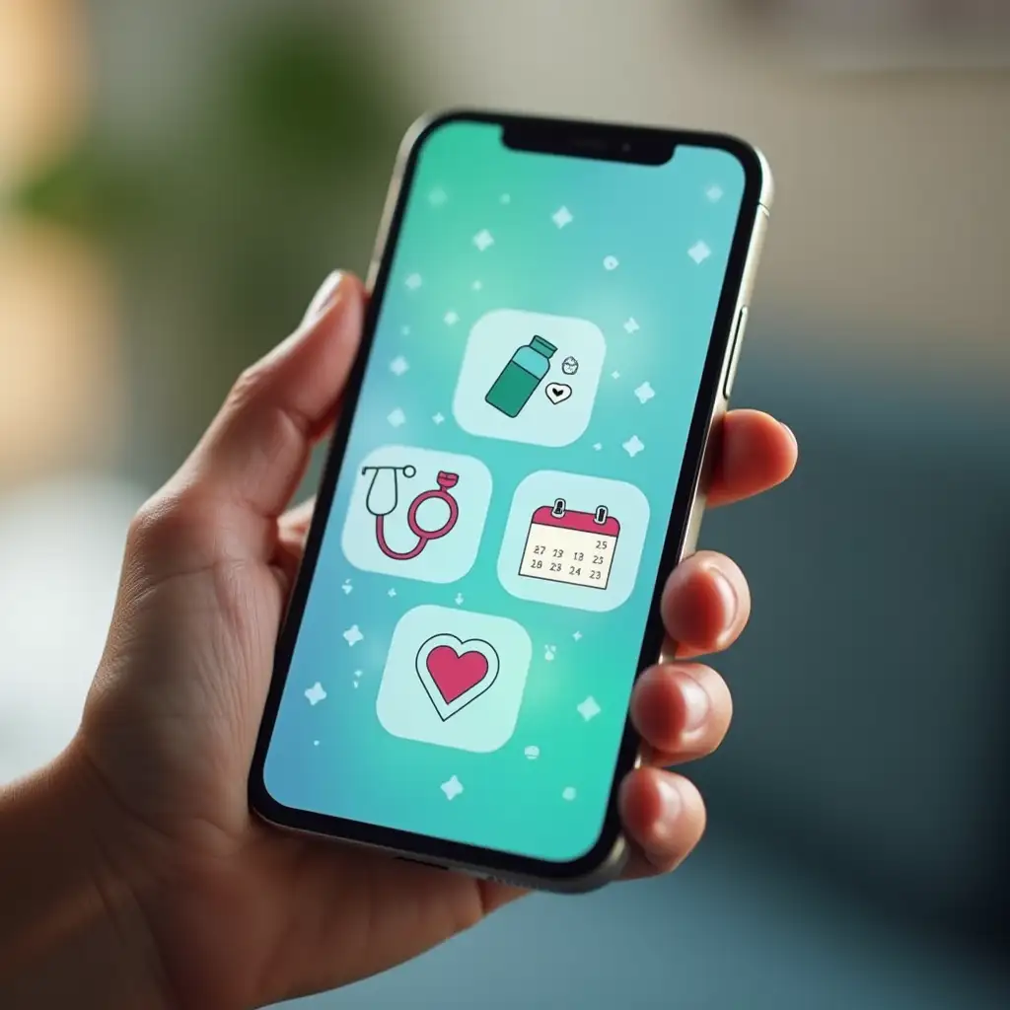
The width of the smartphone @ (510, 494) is 7.0 cm.
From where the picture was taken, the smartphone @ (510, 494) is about 38.0 cm away.
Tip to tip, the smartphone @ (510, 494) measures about 14.4 cm.
